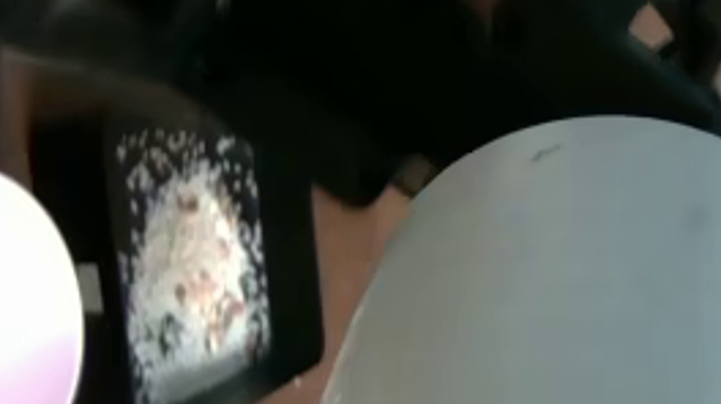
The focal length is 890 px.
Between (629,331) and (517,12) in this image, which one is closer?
(629,331)

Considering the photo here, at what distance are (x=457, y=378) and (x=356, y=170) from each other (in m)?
0.13

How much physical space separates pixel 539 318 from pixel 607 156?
25 mm

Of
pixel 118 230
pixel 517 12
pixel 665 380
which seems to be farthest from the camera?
pixel 118 230

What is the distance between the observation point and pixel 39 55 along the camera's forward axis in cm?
16.2

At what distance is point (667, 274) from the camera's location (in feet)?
0.27

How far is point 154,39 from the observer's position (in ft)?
0.63

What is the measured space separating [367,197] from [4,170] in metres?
0.30

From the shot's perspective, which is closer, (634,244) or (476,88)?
(634,244)

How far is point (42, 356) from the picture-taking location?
0.41m

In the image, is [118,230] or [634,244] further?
[118,230]

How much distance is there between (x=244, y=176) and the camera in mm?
688

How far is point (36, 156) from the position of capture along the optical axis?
482 millimetres

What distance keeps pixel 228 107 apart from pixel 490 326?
140 mm

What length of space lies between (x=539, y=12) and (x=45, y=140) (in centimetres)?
35.5

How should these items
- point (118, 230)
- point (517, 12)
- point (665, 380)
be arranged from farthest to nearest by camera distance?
point (118, 230), point (517, 12), point (665, 380)

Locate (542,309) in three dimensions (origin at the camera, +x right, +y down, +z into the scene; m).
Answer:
(0.017, 0.010, 0.082)

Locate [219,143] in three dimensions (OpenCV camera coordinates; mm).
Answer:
(-92, -39, 663)

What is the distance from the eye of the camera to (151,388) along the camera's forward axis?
55.1 cm

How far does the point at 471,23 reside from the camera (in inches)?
7.76

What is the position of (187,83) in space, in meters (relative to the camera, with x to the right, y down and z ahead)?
(-0.036, -0.025, 0.212)

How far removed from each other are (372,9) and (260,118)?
0.04 meters

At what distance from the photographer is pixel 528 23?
18.8 cm
